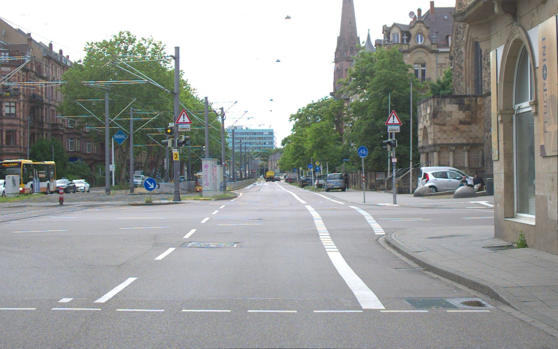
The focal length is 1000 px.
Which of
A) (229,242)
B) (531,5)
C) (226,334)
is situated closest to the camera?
(226,334)

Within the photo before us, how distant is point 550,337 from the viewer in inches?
360

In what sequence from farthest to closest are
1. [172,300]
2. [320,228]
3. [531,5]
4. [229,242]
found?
1. [320,228]
2. [229,242]
3. [531,5]
4. [172,300]

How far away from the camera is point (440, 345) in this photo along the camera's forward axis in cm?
872

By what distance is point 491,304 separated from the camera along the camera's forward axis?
11303 mm

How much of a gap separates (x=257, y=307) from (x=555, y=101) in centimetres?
745

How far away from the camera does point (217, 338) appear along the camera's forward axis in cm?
906

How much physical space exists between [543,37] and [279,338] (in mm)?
10028

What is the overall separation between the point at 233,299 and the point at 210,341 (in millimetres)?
3043

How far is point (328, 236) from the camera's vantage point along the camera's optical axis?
24.0 metres

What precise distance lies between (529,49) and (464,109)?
52329 mm

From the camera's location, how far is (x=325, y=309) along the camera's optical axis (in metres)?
11.1

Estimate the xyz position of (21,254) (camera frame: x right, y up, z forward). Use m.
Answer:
(-4.62, -1.49, 17.96)

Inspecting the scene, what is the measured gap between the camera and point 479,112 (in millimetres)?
70398

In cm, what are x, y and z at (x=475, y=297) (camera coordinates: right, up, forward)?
(242, -153, 1214)

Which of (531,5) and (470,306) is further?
(531,5)

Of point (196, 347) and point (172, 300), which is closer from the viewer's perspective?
point (196, 347)

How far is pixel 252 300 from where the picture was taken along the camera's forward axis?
11.7 meters

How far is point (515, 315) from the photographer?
1061 centimetres

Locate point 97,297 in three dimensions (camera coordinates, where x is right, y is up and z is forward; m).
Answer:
(-2.16, -1.51, 11.99)

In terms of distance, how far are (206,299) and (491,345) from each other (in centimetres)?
419

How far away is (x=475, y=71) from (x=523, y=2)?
60.1m

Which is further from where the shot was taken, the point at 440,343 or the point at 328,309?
the point at 328,309
